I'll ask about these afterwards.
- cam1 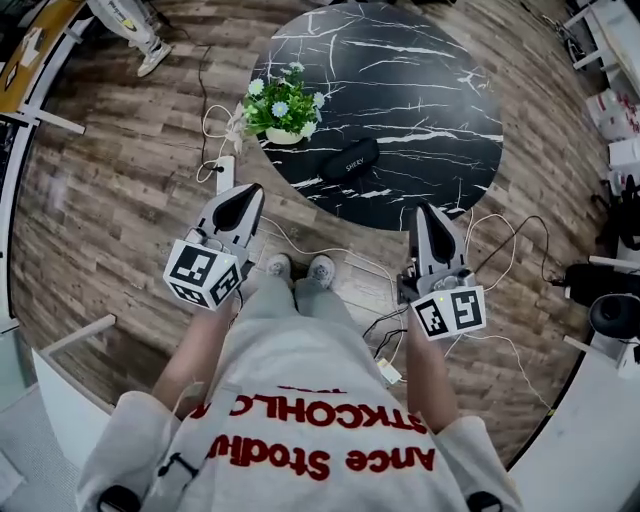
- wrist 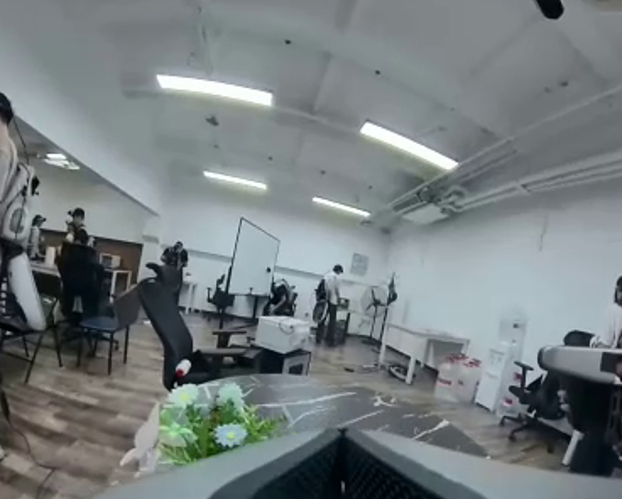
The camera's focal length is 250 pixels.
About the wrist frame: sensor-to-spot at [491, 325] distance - 2.90 m
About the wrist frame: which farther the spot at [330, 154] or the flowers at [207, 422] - the spot at [330, 154]
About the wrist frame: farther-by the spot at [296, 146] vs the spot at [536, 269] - 2.03 m
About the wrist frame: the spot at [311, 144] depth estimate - 4.39 m
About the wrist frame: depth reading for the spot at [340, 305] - 5.17 m
